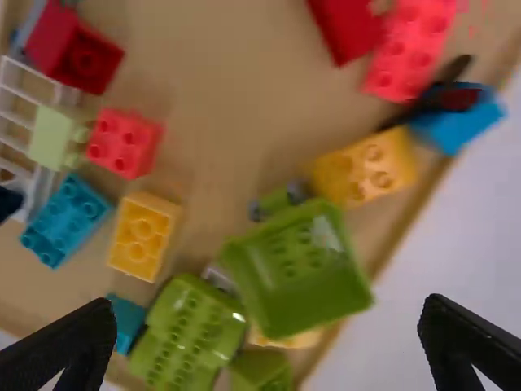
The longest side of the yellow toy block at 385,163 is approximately 5.7 cm.
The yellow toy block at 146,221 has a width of 3.3 cm.
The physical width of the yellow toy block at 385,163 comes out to 3.1 cm.
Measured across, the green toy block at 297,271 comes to 6.2 cm.
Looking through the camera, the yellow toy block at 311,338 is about 20.5 cm away.
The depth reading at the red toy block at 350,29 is 14.5 cm.
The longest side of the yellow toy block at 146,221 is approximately 5.2 cm.
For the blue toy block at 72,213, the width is 3.2 cm.
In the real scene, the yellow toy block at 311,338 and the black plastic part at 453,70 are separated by 17.8 cm, point to point.
